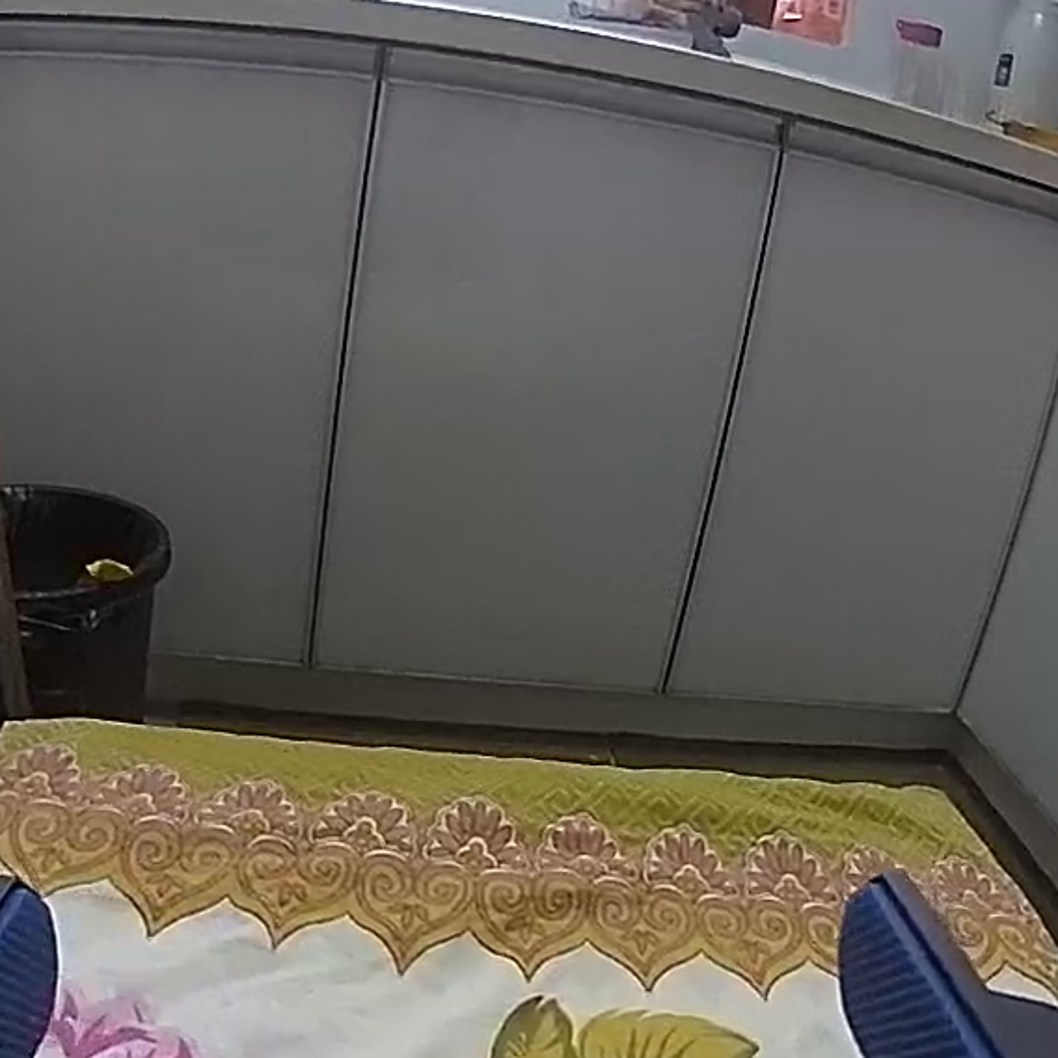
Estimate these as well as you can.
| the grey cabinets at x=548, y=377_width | 386 mm |
